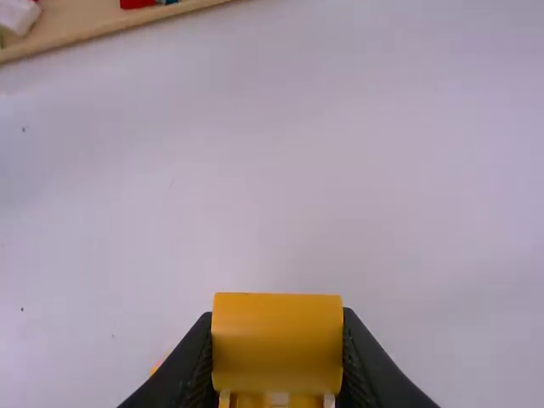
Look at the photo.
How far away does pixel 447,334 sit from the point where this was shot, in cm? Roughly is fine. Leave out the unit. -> 22
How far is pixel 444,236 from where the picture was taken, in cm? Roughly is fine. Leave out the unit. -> 24
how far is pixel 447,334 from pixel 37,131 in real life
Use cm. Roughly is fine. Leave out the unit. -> 34
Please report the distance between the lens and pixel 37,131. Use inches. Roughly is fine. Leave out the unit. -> 11
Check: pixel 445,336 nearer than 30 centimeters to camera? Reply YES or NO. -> YES
